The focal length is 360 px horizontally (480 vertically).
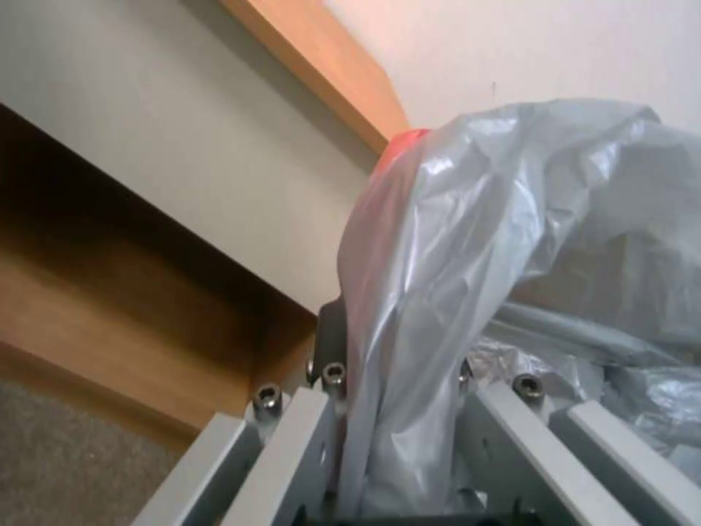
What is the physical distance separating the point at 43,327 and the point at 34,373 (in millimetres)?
40

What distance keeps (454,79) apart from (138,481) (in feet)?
2.172

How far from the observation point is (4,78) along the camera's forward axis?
0.269 meters

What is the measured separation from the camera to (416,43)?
23.36 inches

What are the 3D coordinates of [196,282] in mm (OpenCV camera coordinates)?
(-263, 19, 599)

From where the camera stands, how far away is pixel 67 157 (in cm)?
56.2

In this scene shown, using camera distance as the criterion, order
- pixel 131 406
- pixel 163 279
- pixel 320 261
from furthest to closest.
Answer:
pixel 163 279 > pixel 131 406 > pixel 320 261

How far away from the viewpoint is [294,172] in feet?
1.069

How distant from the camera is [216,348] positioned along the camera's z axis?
0.560 metres

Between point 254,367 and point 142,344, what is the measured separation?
16.2cm

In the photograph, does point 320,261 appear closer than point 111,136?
No

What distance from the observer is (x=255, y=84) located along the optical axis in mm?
287

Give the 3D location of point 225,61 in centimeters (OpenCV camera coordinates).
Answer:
(-9.9, -12.1, 27.7)

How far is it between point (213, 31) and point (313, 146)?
10.1 cm

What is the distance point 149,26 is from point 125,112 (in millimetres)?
58

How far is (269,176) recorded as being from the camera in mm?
325

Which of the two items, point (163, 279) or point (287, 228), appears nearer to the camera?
point (287, 228)

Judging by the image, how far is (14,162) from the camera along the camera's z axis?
460 mm

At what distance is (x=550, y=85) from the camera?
63.7 centimetres

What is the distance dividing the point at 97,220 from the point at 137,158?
30.8 centimetres

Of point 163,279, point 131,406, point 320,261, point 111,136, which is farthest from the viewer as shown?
point 163,279

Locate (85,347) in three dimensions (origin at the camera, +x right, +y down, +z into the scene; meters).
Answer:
(-0.328, 0.074, 0.433)

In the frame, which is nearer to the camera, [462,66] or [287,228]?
[287,228]
